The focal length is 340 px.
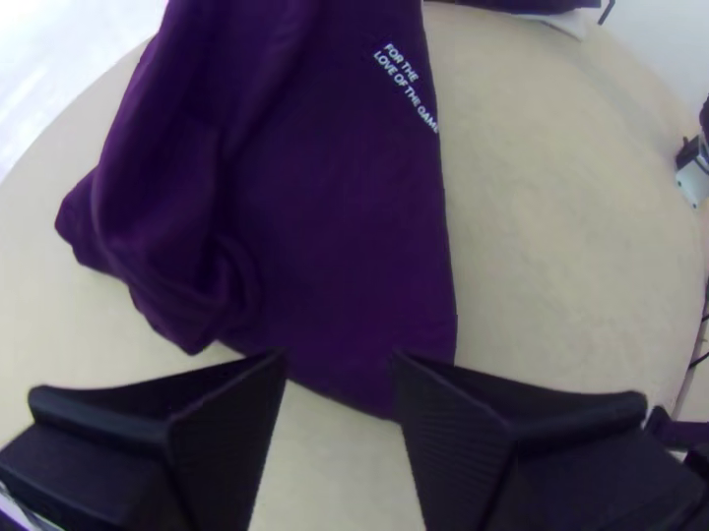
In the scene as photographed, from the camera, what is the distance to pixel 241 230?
204 mm

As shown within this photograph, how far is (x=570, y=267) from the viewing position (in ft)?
0.783

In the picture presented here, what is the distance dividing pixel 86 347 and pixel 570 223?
418 millimetres

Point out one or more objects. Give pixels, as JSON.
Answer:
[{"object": "shirt", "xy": [342, 216]}]

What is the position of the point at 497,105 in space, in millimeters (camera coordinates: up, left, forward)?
(157, -142, 287)

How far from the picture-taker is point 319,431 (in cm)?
19.9

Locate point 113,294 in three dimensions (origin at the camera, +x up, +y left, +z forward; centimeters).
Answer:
(-2.2, 18.9, 21.8)

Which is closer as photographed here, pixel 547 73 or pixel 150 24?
pixel 547 73

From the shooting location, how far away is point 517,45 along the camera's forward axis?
0.327 m

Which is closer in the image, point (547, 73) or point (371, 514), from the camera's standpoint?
point (371, 514)

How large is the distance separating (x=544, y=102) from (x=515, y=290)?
222 mm

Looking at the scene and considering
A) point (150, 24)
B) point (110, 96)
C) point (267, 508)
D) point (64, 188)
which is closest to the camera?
point (267, 508)

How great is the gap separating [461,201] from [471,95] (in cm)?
12.5

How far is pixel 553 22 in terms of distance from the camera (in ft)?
1.124

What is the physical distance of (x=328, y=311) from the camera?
0.673ft

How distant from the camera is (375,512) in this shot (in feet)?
0.596

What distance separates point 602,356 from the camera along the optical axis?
0.217m

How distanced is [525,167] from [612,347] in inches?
6.87
